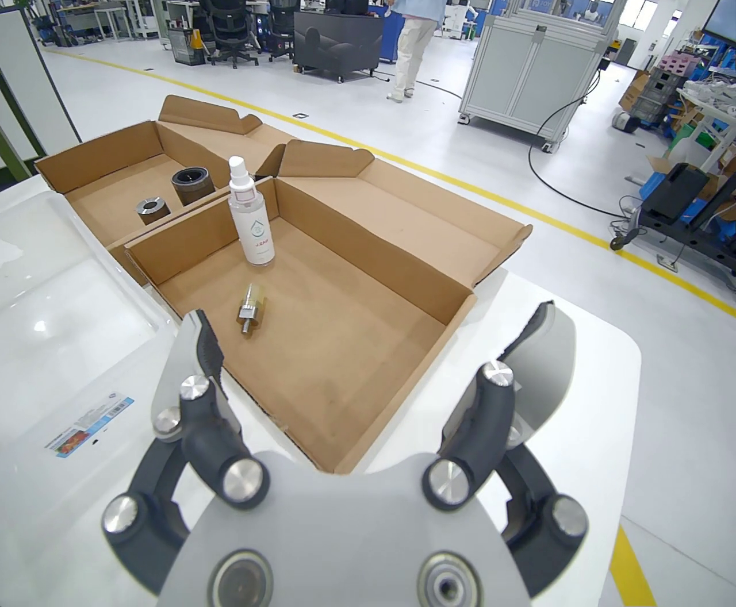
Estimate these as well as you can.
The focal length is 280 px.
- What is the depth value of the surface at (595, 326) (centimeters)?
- 36.7 cm
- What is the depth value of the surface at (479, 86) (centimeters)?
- 247.1 cm
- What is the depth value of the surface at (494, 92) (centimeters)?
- 244.4 cm
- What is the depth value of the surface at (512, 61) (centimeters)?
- 222.9 cm
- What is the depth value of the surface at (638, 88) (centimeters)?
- 363.5 cm
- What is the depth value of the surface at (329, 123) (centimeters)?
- 237.9 cm
